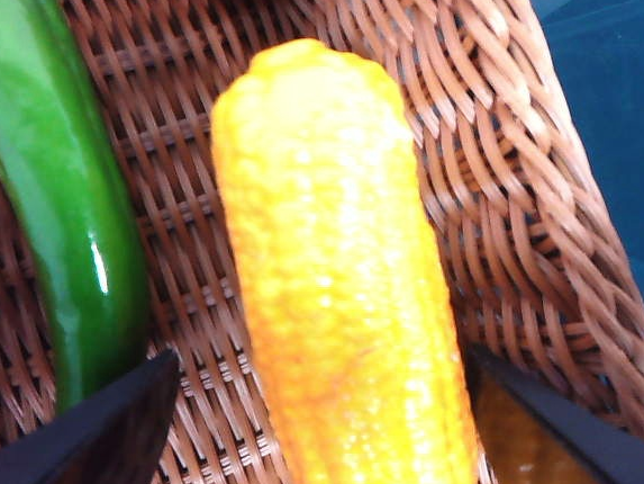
The depth of pixel (36, 311) is 0.13 meters.
From where the picture was taken, the brown wicker basket @ (496, 193) is about 0.11 meters away.
The camera is separated from the long green vegetable @ (59, 193) by 0.11 meters.
Measured from the camera, the corn @ (338, 294) is 0.10 meters away.
As the crow flies, pixel (496, 459) to the corn @ (338, 294) is 0.05 meters.
